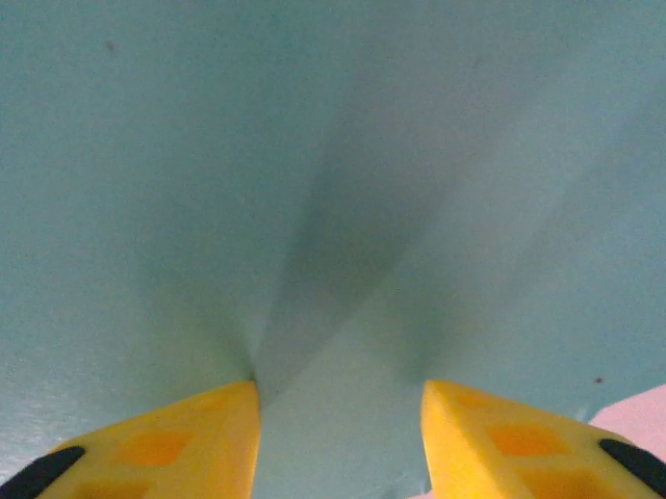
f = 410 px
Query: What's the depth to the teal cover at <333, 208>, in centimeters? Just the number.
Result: 9
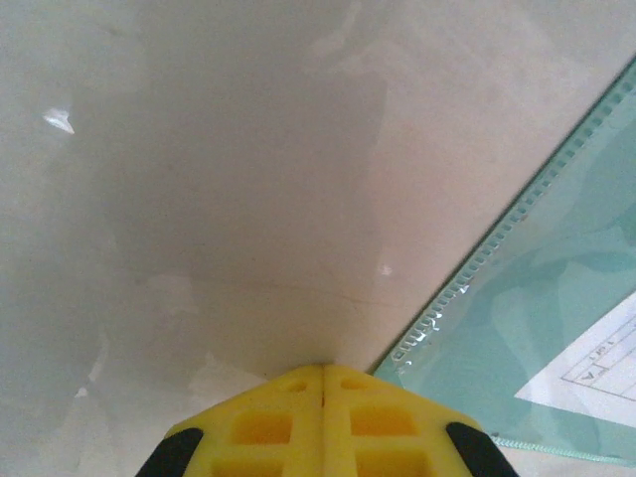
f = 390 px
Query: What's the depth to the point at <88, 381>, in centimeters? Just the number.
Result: 8
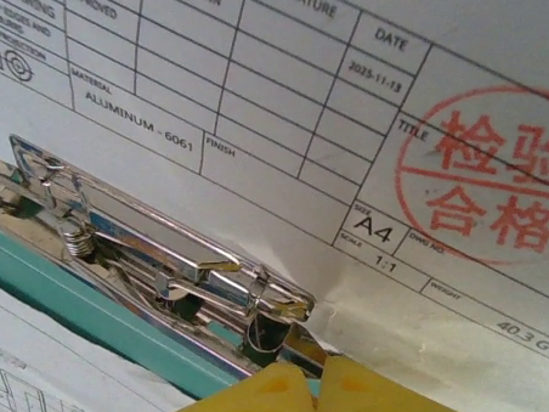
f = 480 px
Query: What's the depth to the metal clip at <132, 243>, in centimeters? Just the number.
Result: 11
